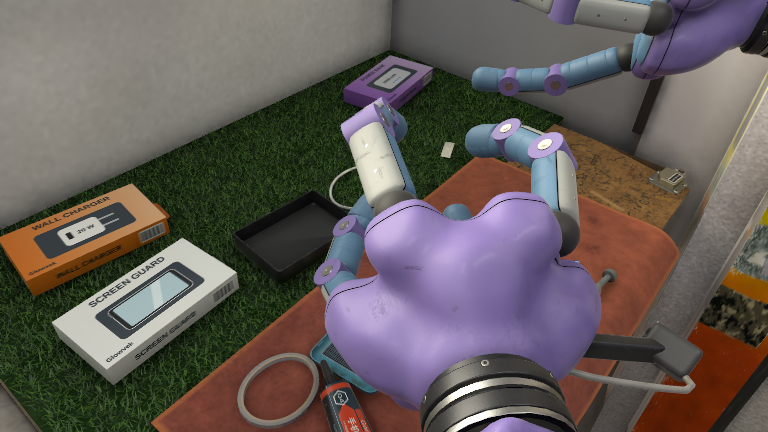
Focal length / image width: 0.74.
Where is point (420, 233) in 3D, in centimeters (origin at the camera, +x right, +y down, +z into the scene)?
(1.5, 0.7, 24.3)

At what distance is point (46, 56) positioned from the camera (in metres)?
0.620

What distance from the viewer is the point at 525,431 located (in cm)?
19.4

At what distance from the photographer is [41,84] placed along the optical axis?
24.74 inches

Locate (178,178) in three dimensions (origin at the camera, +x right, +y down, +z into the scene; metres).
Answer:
(-0.270, -0.049, 0.754)

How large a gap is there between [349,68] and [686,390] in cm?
85.4

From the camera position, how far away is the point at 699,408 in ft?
2.889

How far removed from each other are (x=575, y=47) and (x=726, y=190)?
292mm

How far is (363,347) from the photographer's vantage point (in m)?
0.255

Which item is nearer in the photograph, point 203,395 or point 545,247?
point 545,247

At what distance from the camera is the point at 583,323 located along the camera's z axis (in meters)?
0.256

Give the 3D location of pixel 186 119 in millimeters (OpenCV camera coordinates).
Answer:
(-275, -135, 800)

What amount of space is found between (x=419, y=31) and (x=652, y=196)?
50.1 cm

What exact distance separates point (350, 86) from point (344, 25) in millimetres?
127

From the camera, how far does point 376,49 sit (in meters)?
1.063

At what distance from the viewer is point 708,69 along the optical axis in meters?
0.740

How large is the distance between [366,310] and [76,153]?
0.580 meters

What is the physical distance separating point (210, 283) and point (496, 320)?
0.410m

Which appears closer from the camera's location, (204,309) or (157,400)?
(157,400)

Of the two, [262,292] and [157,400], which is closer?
[157,400]

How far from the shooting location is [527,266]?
0.241 metres

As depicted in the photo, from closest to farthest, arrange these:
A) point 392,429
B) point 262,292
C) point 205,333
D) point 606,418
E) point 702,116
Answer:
point 392,429 < point 205,333 < point 262,292 < point 702,116 < point 606,418

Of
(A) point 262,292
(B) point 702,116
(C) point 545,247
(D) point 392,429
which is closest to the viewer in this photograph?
(C) point 545,247
